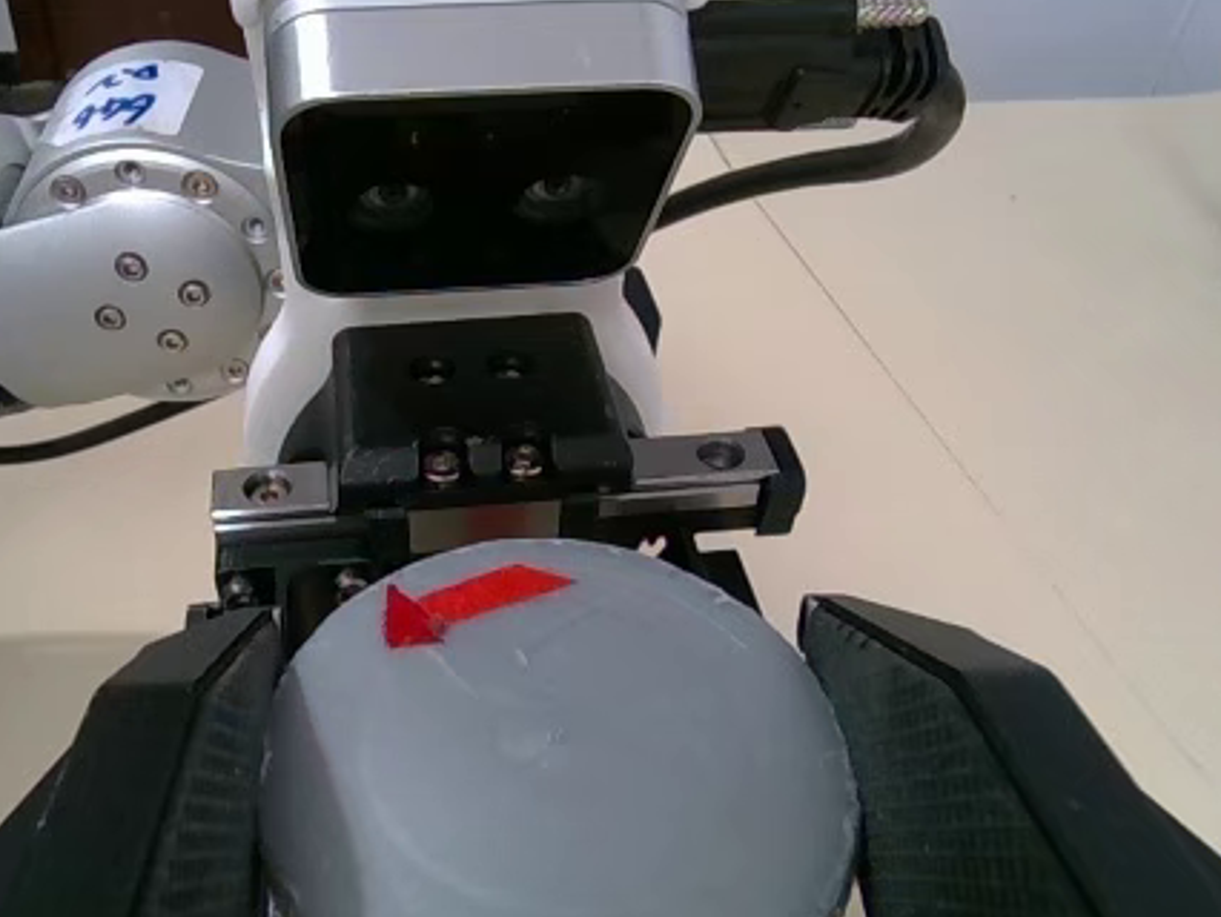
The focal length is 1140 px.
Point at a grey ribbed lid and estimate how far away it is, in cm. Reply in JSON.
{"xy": [551, 798], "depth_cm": 8.6}
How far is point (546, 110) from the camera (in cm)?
10.7
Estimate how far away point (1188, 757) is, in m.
0.340
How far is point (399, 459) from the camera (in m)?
0.136
